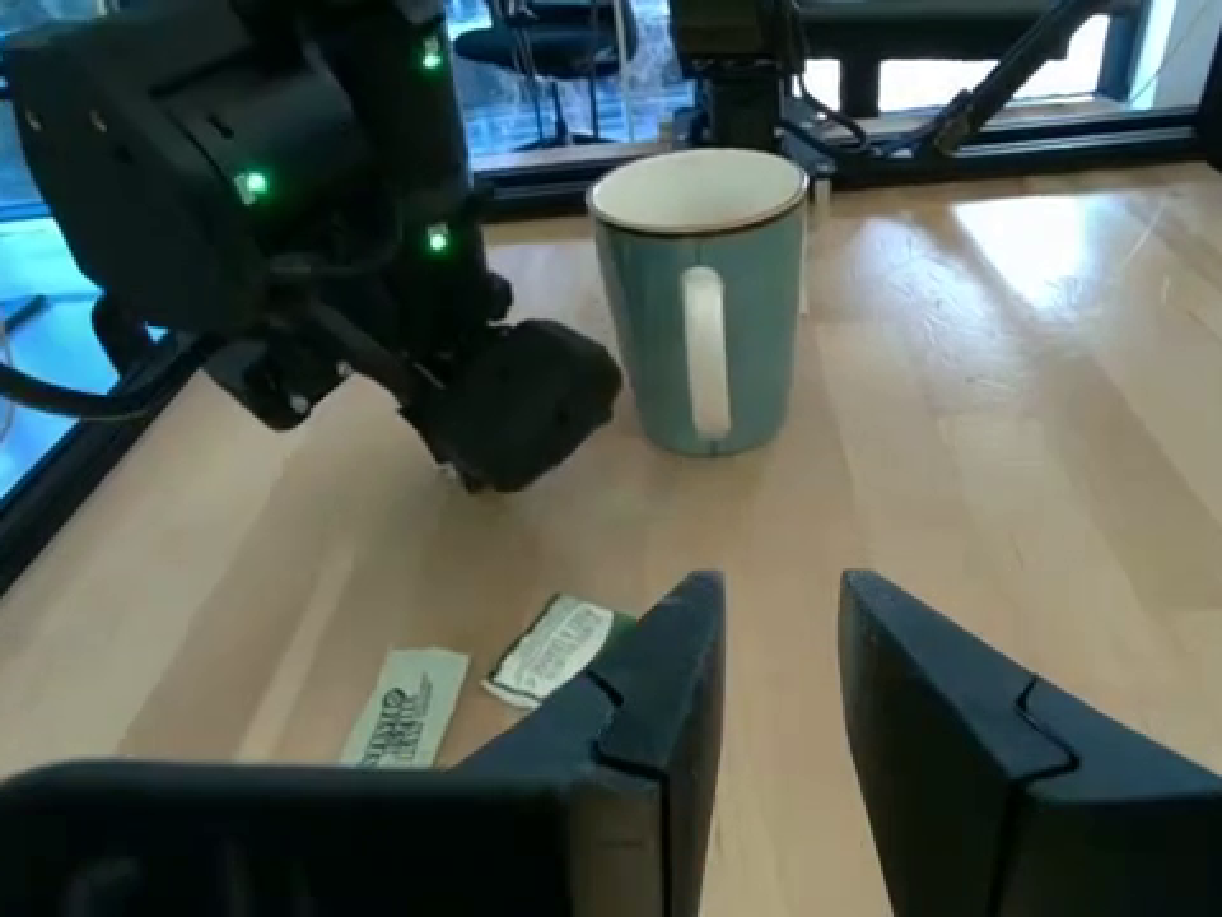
Along its longest axis, the mug at pixel column 691, row 227 measures 139mm.
The distance between the lens and the mug at pixel column 691, row 227 is 319mm.
For the mug at pixel column 691, row 227, the width is 82mm.
